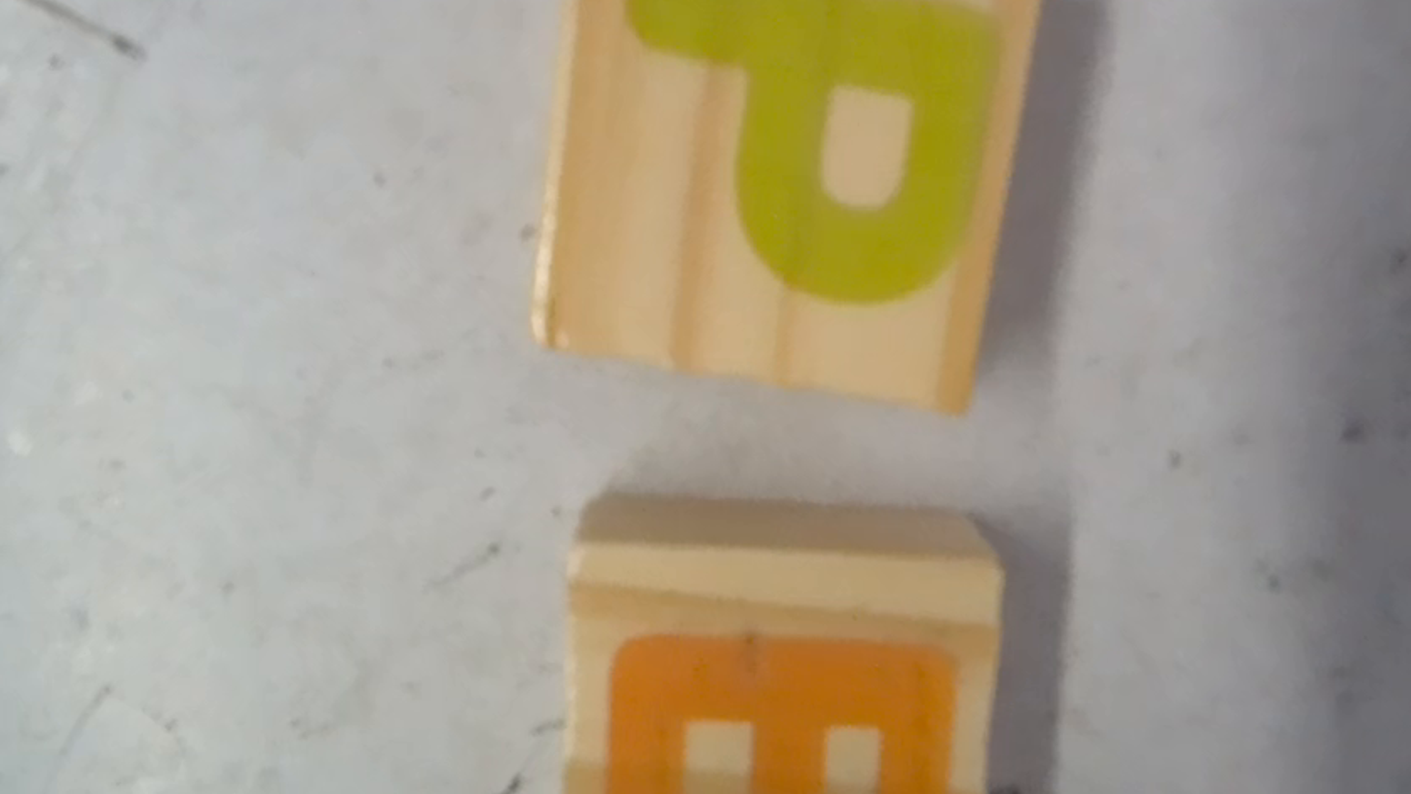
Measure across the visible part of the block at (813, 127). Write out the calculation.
Physical size ≈ 2.9 cm
Opposite edges: (559, 86), (1012, 160)
Size in pixels = sqrt((1012 - 559)^2 + (160 - 86)^2) = 459 px
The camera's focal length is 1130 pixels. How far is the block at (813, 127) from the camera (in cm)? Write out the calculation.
Depth = focal length * physical size / size in pixels = 1130 * 2.9 / 459 = 7.1 cm
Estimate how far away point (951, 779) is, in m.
0.080
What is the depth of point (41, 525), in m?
0.089
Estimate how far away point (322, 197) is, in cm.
8.5
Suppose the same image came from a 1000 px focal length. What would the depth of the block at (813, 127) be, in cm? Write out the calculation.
Depth = focal length * physical size / size in pixels = 1000 * 2.9 / 459 = 6.3 cm
